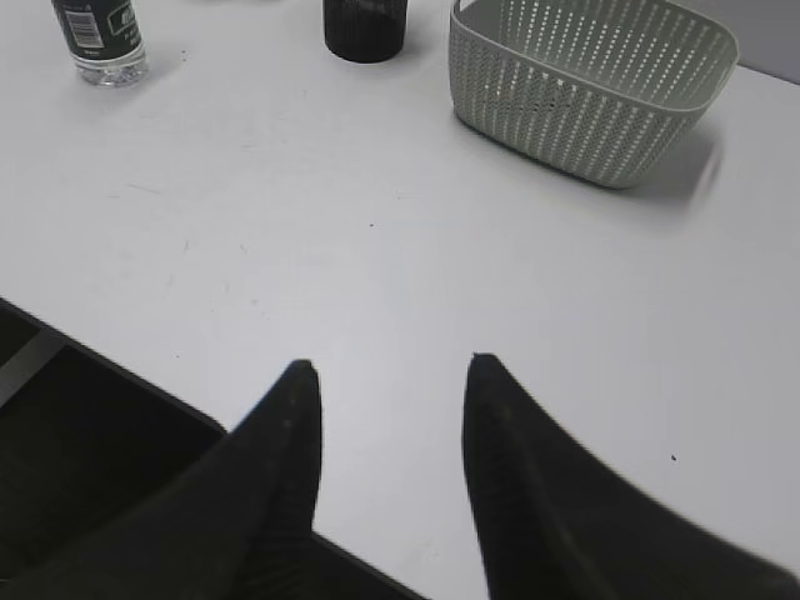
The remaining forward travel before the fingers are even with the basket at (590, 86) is 33.6 centimeters.
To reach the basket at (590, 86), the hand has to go right.
